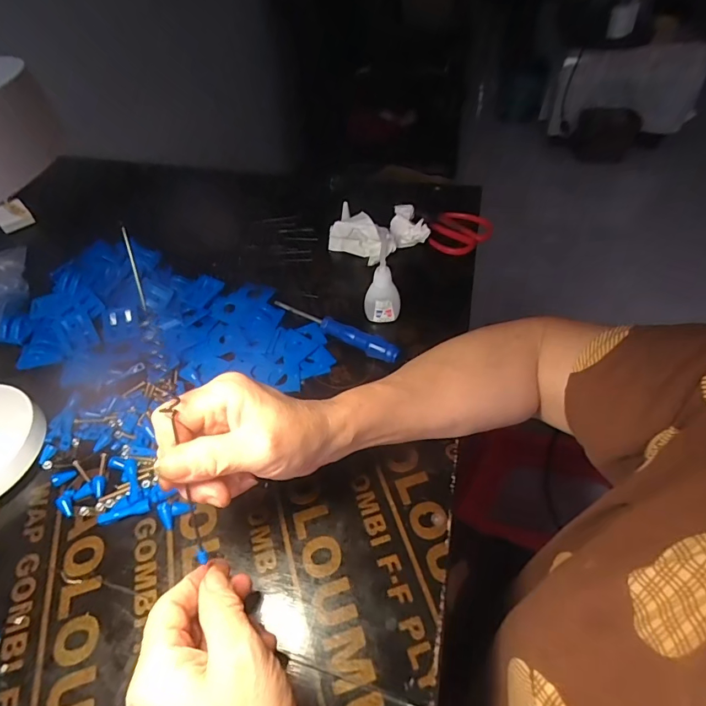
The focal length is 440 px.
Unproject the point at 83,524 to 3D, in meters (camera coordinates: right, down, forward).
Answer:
(-0.205, 0.130, 0.333)

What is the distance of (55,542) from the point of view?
0.325 metres

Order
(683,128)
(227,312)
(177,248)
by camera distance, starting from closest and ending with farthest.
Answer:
(227,312), (177,248), (683,128)

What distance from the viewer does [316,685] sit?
0.263 m

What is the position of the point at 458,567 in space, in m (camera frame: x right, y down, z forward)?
(0.116, 0.236, 0.485)

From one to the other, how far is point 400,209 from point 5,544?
489 millimetres

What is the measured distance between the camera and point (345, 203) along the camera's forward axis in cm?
55.1

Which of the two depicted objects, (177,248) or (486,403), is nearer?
(486,403)

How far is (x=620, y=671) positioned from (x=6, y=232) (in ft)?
2.617

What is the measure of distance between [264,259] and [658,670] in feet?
1.593

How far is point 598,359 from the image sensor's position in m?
0.308

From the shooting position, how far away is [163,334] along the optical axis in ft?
1.479

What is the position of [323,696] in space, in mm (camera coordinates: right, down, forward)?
(-17, 202, 260)

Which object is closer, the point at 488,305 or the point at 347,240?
the point at 347,240

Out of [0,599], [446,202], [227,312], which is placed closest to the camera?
[0,599]

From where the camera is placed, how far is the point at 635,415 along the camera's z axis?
27.5cm

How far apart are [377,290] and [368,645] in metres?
0.288

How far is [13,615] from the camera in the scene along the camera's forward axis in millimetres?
294

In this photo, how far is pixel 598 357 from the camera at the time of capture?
0.310 m

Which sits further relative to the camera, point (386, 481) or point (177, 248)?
point (177, 248)

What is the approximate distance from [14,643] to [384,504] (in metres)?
0.258

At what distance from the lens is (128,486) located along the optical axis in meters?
0.347

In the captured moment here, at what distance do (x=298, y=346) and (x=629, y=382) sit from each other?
0.279 meters
